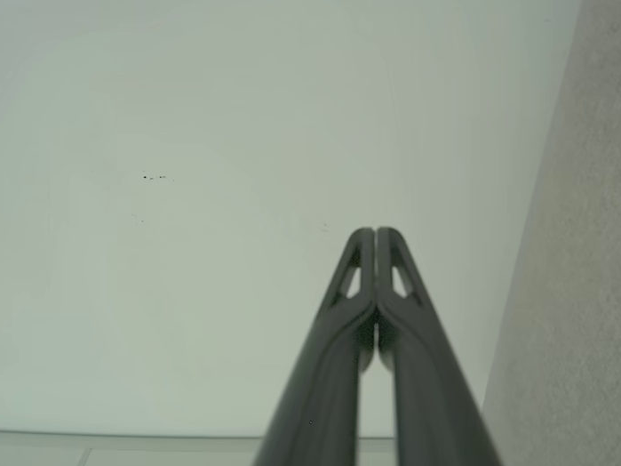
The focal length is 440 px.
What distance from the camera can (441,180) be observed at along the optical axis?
61.2 centimetres

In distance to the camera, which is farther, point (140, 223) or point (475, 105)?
point (140, 223)

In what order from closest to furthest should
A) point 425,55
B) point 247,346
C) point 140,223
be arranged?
1. point 425,55
2. point 140,223
3. point 247,346

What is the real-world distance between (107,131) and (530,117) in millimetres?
587

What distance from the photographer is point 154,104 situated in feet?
2.011

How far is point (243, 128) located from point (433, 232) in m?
0.325

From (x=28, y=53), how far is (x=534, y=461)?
0.751 metres

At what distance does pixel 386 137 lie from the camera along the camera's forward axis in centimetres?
58.5

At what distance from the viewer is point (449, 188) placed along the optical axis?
617 mm

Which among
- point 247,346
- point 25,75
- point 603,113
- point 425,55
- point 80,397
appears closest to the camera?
point 603,113

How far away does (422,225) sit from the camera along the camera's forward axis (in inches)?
26.13

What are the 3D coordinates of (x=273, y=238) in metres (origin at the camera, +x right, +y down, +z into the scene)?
(-0.059, 0.008, 0.722)

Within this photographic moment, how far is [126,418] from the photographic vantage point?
1.103 metres

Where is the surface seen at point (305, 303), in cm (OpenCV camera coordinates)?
(-0.8, 12.7, 79.9)

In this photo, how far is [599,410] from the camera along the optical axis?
0.831 feet

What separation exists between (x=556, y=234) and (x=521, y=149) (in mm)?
284

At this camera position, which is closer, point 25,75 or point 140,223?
point 25,75

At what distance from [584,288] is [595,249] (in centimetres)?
3.2

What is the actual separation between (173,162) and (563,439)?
58.9cm

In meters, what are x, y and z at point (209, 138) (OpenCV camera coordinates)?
(-0.141, -0.135, 0.632)

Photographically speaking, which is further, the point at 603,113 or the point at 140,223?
the point at 140,223

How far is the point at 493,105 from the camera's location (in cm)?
53.4

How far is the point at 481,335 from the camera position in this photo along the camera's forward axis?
0.796m
